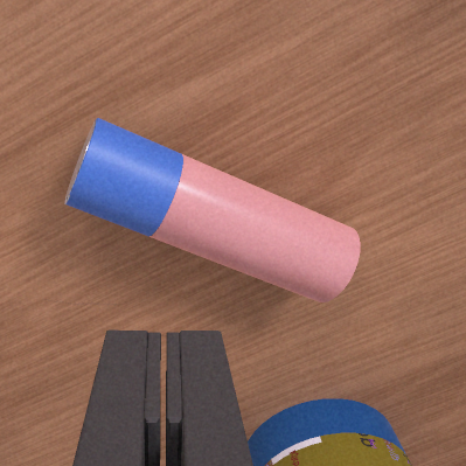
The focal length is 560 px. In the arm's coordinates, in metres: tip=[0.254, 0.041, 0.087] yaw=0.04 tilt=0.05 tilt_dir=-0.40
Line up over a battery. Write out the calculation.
Battery: pixel (211, 214)
Going straight down, the gripper lands at: (153, 234)
Gap right in the picture ≈ 0.012 m
Gap up in the picture ≈ 0.006 m
Picture right, in the arm's axes = (cos(yaw), sin(yaw)) = (cos(0.04), sin(0.04)) = (0.999, 0.040)
Picture up, in the arm's axes = (-sin(yaw), cos(yaw)) = (-0.040, 0.999)
Move = gap right × picture right + gap up × picture up = 0.012 × (0.999, 0.040) + 0.006 × (-0.040, 0.999) = (0.012, 0.006) m
New position = tip + move = (0.254, 0.041) + (0.012, 0.006) = (0.266, 0.047) m
Distance to move = √(0.012² + 0.006²) = 0.013 m
Already lined up (within 0.02 m)? 0.013 < 0.02, so yes
